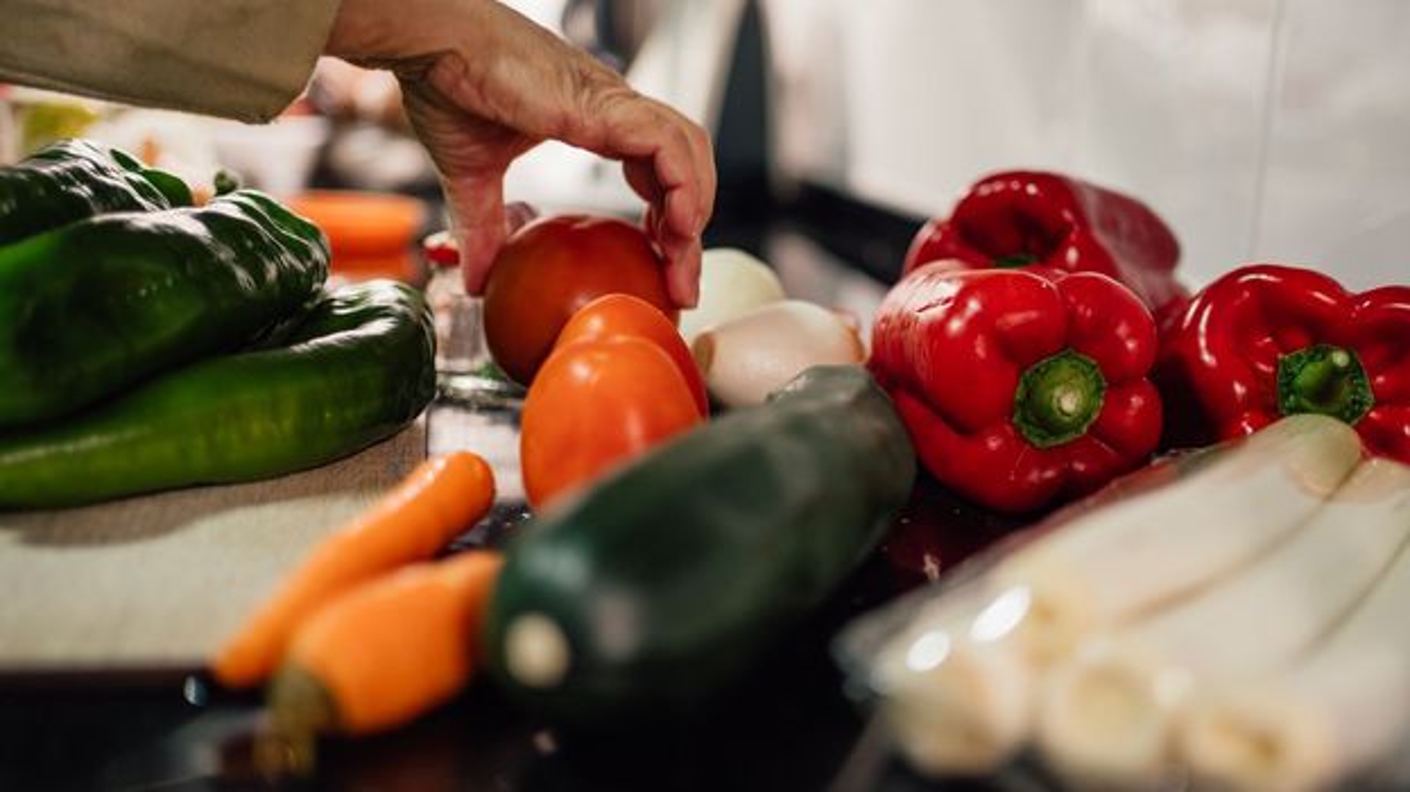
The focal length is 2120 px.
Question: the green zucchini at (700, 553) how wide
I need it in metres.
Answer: 0.057 m

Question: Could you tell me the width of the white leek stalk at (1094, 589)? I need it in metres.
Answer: 0.028 m

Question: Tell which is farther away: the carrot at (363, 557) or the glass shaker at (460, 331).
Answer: the glass shaker

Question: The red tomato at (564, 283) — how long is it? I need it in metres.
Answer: 0.071 m

